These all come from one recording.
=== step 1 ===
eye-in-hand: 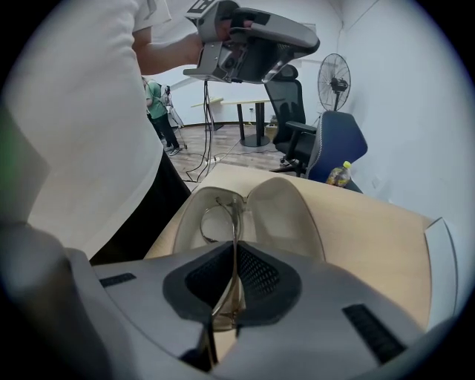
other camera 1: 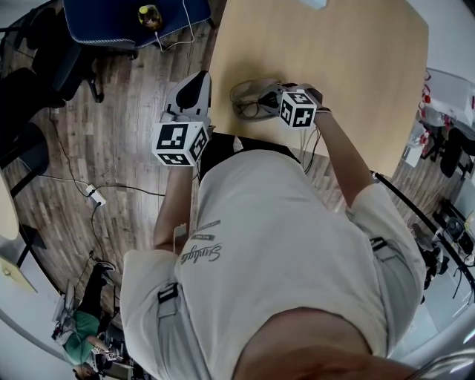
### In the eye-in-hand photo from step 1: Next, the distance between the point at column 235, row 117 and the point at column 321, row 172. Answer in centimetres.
264.0 cm

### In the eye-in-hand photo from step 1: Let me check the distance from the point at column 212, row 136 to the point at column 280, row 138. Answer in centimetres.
176.7 cm

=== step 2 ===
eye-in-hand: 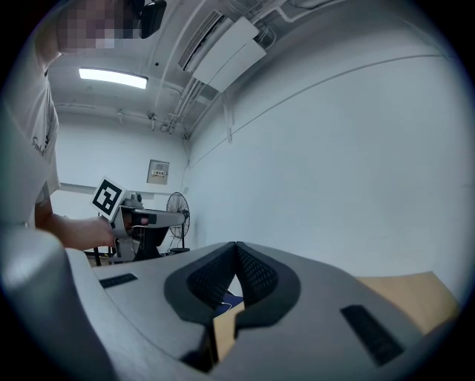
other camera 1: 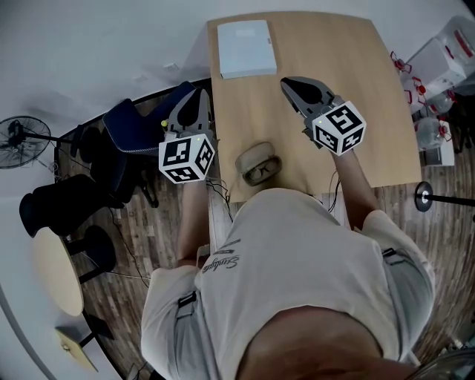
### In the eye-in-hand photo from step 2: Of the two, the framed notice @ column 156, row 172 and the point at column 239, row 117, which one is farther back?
the framed notice @ column 156, row 172

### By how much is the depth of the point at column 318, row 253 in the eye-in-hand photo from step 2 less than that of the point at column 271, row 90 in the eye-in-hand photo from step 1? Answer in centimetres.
16.3 cm

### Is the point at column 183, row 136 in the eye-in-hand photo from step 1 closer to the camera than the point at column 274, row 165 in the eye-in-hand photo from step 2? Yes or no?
no

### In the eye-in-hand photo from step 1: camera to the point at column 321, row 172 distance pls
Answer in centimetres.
50.7 cm

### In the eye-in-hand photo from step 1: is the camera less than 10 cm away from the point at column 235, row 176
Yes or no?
no

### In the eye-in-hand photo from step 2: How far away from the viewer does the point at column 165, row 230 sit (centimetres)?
21.3 cm

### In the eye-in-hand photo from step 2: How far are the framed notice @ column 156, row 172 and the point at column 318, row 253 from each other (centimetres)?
296.5 cm

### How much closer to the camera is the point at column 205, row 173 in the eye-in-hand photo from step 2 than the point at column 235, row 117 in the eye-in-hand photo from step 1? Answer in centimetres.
68.1 cm

